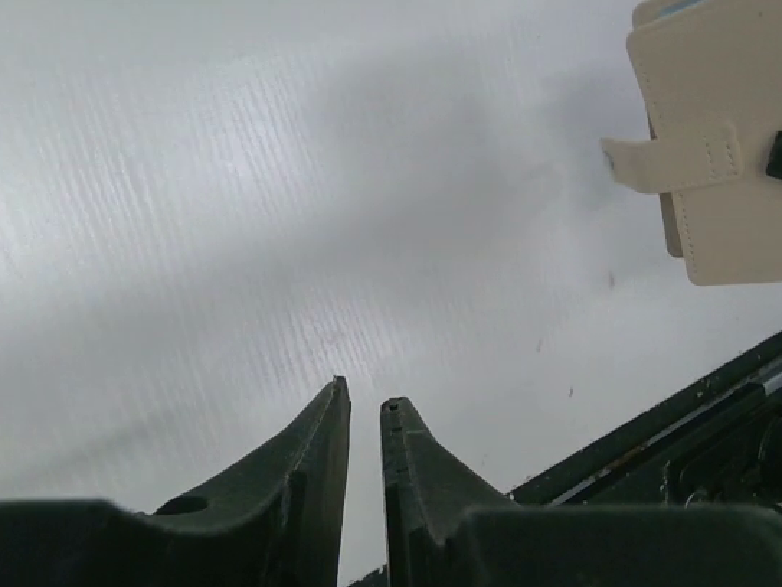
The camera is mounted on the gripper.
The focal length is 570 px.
Question: How long is the closing strap in actual size?
a: 1.4in b: 4.1in c: 2.8in d: 2.0in
Answer: d: 2.0in

Question: Let me know whether the closing strap exceeds 2in in width.
a: No b: Yes
Answer: a: No

Question: Estimate how far from the lens the tan cover seen at (739,65) is.
a: 3.8in b: 7.3in c: 14.3in
Answer: b: 7.3in

Question: What is the distance between the camera and the closing strap?
a: 8.2in b: 12.2in
Answer: a: 8.2in

